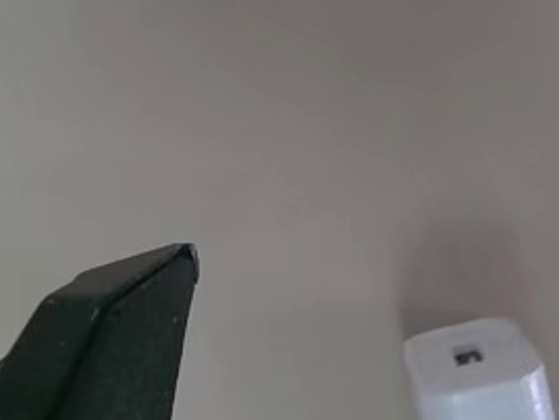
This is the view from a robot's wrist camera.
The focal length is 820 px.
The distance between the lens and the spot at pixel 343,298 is 6.1 inches.
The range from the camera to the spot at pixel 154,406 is 3.5 inches.
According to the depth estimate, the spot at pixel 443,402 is 5.4 inches from the camera.
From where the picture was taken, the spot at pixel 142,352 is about 3.4 inches away.
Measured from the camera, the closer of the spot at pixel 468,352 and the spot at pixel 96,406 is the spot at pixel 96,406.
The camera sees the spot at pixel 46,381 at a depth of 2.7 inches.
